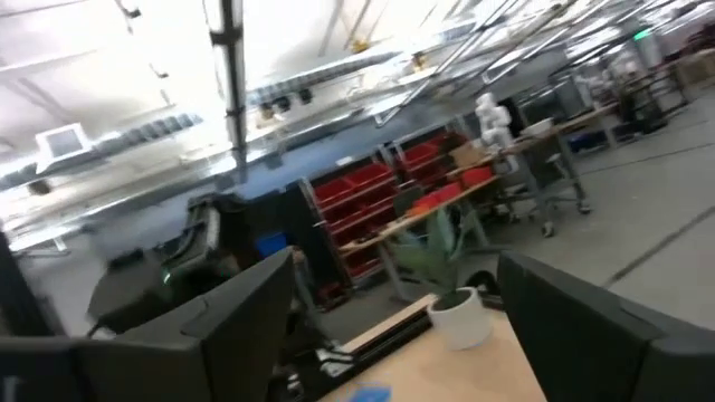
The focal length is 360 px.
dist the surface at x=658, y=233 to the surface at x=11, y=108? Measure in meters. About 4.74 m.
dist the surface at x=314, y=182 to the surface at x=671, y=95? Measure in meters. About 4.93 m.
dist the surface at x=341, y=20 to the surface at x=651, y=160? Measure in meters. About 3.93 m.
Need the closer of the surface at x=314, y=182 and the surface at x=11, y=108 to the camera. Closer: the surface at x=11, y=108
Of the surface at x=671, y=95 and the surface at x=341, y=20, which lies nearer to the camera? The surface at x=341, y=20 is in front.
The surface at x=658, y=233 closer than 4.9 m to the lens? yes
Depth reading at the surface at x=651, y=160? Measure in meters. It's roughly 4.24 m from the lens.
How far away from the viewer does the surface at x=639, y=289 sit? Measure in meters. That's 1.95 m.
